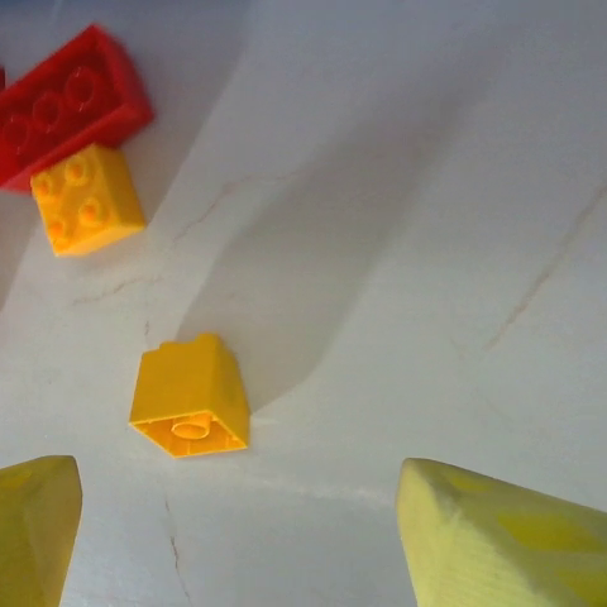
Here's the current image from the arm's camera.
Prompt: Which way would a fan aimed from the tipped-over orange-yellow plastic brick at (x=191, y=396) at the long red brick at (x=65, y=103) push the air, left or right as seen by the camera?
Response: Left

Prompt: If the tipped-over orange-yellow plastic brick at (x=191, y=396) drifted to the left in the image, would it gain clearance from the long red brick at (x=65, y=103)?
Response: No

